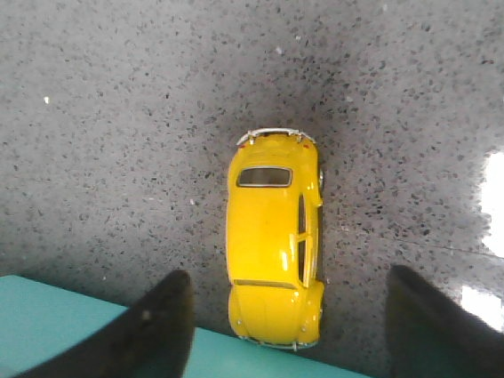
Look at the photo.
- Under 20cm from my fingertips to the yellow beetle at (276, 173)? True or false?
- True.
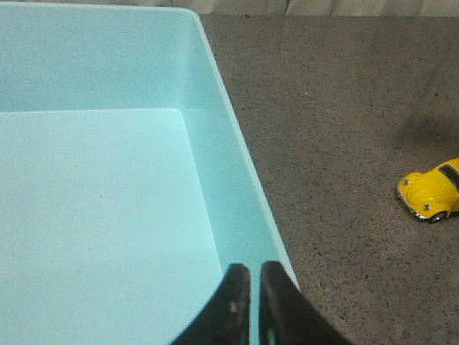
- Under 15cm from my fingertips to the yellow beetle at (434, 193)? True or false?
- False.
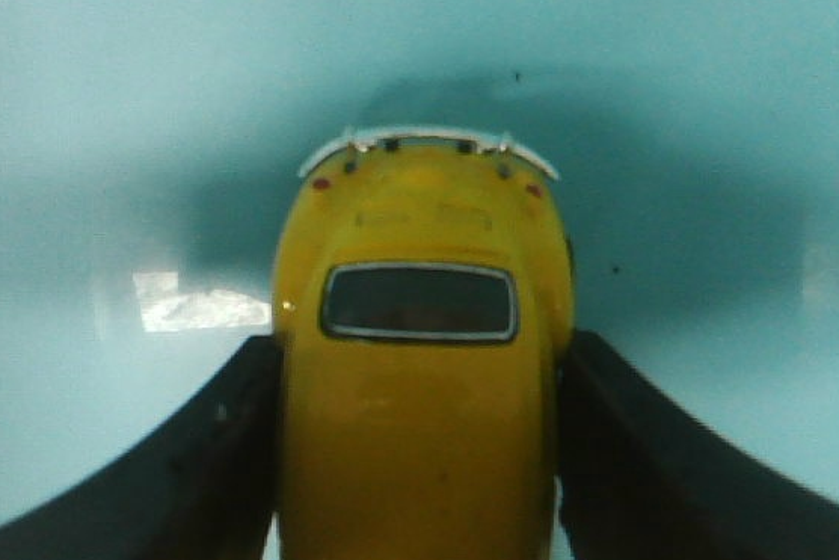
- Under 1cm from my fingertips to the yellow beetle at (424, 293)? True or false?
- False.
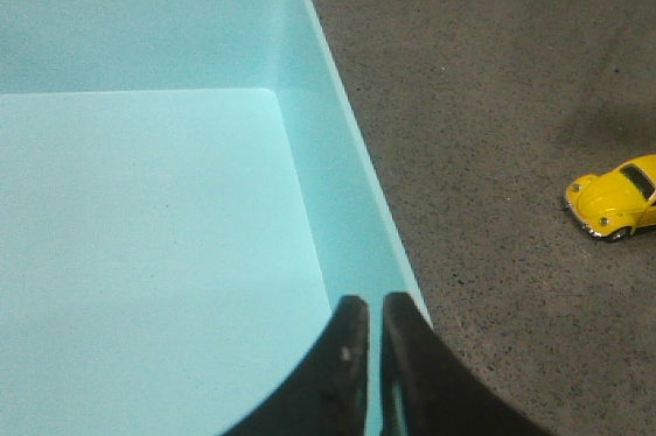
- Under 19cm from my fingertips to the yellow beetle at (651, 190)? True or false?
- False.
